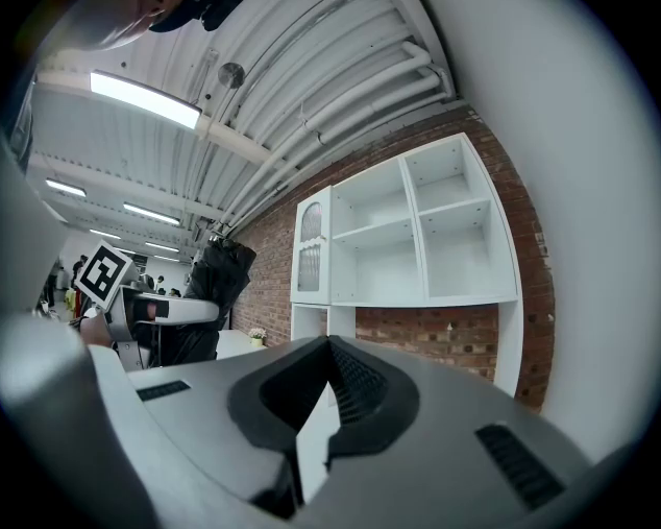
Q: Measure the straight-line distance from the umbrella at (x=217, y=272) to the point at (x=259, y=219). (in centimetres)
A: ~244.9 centimetres
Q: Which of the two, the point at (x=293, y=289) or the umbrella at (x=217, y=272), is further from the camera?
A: the point at (x=293, y=289)
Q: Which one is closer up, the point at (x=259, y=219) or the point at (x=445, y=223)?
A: the point at (x=445, y=223)
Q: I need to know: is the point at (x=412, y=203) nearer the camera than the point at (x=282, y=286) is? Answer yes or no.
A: yes
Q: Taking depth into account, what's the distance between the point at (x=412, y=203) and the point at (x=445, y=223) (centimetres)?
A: ~17.3 centimetres
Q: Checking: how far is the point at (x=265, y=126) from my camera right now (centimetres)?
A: ~128.4 centimetres
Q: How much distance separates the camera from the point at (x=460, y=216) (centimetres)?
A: ~48.6 centimetres
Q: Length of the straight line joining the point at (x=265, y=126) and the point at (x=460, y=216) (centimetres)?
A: ~192.3 centimetres
